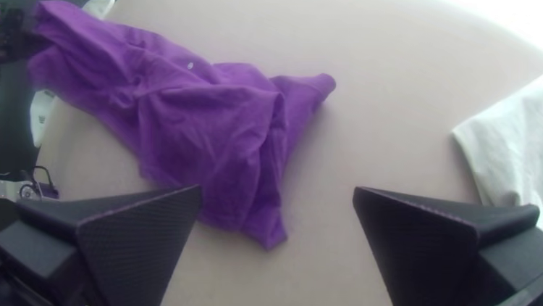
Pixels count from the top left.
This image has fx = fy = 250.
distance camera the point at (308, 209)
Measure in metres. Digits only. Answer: 0.257
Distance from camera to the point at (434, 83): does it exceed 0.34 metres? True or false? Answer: false
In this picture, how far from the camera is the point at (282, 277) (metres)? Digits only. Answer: 0.249
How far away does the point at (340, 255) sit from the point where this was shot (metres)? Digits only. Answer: 0.235
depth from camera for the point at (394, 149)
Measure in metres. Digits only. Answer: 0.239
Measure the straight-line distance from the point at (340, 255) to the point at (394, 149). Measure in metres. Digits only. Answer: 0.124
